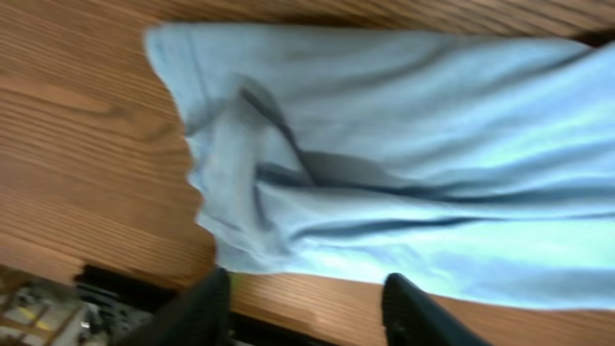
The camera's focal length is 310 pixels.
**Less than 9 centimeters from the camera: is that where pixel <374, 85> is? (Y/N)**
N

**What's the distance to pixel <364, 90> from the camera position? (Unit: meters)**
About 0.17 meters from the camera.

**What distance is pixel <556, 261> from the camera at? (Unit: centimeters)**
Roughly 21 centimeters from the viewpoint.

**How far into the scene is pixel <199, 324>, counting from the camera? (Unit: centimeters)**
Its depth is about 7 centimeters.

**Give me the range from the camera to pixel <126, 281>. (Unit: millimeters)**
It's 331 millimeters away.

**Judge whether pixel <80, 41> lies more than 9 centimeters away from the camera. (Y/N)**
Y

